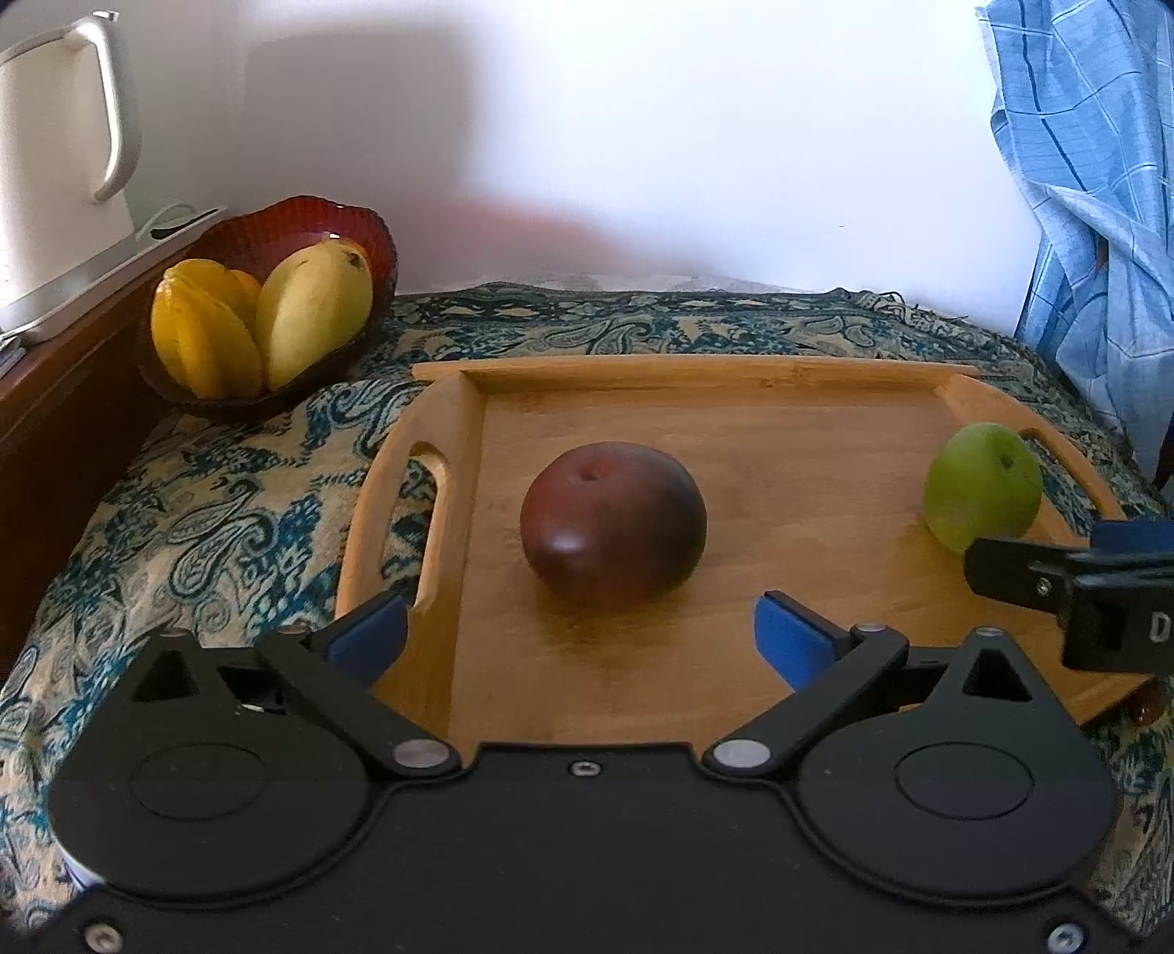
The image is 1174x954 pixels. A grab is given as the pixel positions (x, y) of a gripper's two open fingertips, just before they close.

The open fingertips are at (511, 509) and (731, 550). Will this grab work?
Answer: Yes

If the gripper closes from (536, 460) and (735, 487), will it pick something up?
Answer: No

